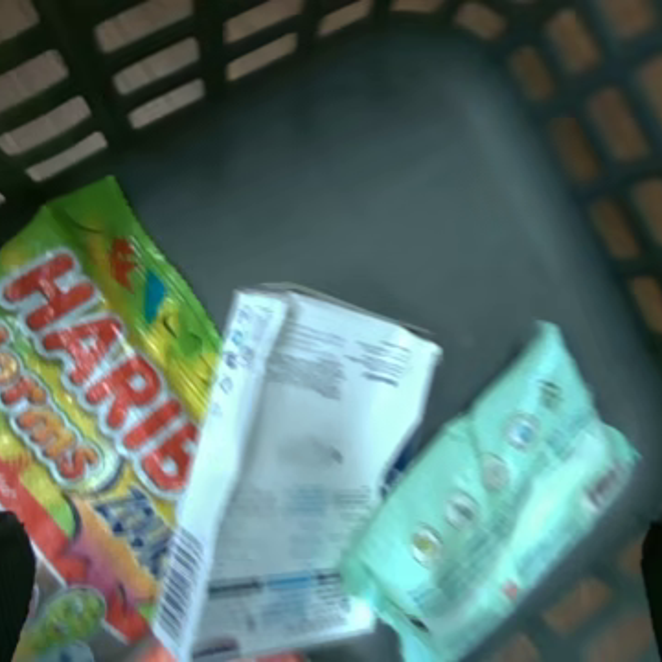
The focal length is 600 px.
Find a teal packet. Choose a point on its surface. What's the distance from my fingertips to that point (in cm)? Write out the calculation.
Where the fingertips would meet: at (336, 543), depth ≈ 9.5 cm
Teal packet: at (506, 493), depth ≈ 21.1 cm
Forward = object depth - fingertip depth = 21.1 - 9.5 = 11.6 cm
Right of the fingertips ≈ 5.9 cm
Down from the fingertips ≈ 2.3 cm
Total distance = √(forward² + right² + down²) = √(11.6² + 5.9² + 2.3²) = 13.2 cm
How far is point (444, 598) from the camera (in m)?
0.207
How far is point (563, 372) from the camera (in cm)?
21.4
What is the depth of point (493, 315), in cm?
24.6
